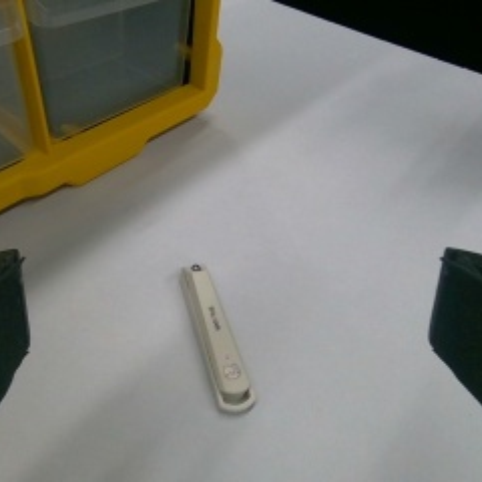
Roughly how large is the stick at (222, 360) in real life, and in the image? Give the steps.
True size ≈ 6.9 cm
Endpoints: (191, 265), (240, 412)
Apparent size = √((240 − 191)² + (412 − 265)²) = 155 px
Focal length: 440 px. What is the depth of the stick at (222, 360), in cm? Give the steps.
Distance = focal length × true size / apparent size = 440 × 6.9 / 155 = 19.6 cm
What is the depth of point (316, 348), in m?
0.20
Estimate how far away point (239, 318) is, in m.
0.21
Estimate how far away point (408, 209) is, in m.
0.27
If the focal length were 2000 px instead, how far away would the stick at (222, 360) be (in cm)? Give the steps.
Distance = focal length × true size / apparent size = 2000 × 6.9 / 155 = 89.0 cm
